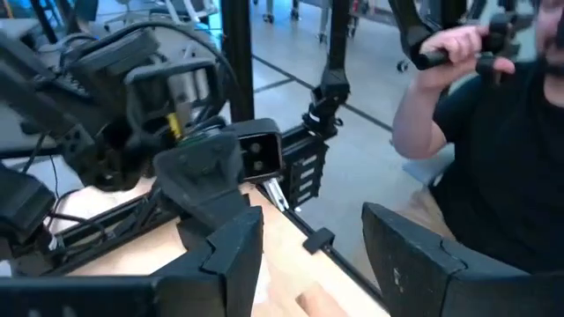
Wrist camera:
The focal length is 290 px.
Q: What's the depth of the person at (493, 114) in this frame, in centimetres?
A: 57.8 cm
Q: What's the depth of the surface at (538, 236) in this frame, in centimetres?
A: 55.4 cm
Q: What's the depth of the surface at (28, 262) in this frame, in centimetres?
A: 38.1 cm
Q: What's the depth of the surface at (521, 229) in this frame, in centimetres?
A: 57.5 cm
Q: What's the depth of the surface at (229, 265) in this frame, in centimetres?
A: 6.3 cm
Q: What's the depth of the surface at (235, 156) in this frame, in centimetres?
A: 19.4 cm
